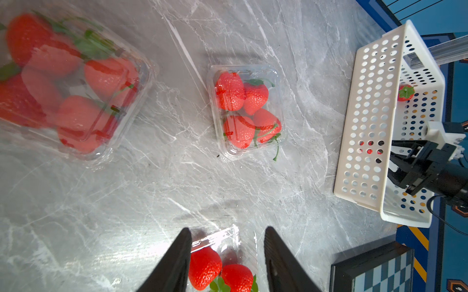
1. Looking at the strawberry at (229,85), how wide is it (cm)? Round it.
3
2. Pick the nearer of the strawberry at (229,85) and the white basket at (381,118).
strawberry
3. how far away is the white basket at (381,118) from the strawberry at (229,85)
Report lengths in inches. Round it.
12
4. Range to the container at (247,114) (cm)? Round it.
20
